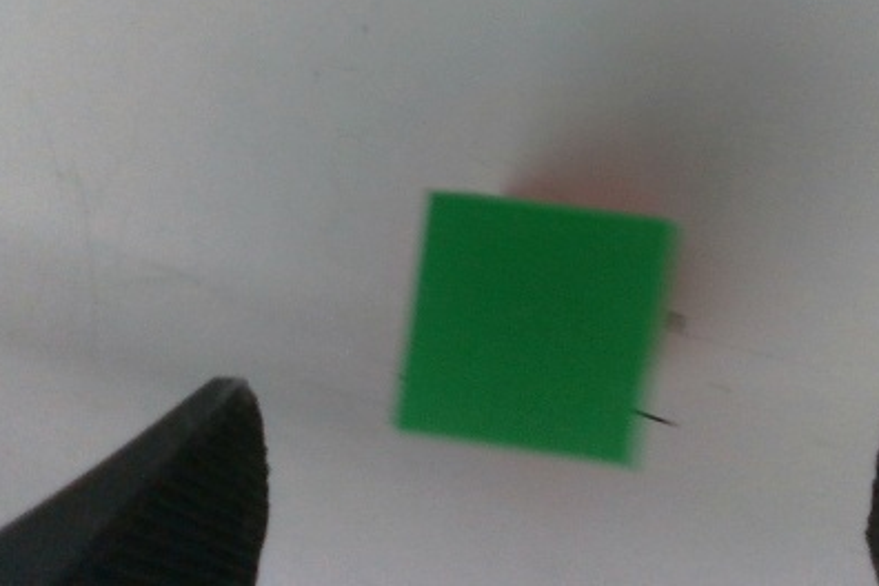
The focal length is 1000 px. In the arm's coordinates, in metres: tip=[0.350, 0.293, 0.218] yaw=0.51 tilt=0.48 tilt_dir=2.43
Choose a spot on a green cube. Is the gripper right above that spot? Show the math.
Green cube: pixel (536, 320)
Where the gripper would land: (626, 379)
Offset right in the picture ≈ -0.019 m
Offset up in the picture ≈ 0.012 m
Picture right, in the arm's axes = (cos(yaw), sin(yaw)) = (cos(0.51), sin(0.51)) = (0.873, 0.488)
Picture up, in the arm's axes = (-sin(yaw), cos(yaw)) = (-0.488, 0.873)
Move = offset right × picture right + offset up × picture up = -0.019 × (0.873, 0.488) + 0.012 × (-0.488, 0.873) = (-0.022, 0.001) m
Goal = tip + move = (0.350, 0.293) + (-0.022, 0.001) = (0.328, 0.294) m
Distance to move = √((-0.022)² + 0.001²) = 0.022 m
Lined up (within 0.02 m)? 0.022 ≥ 0.02, so no
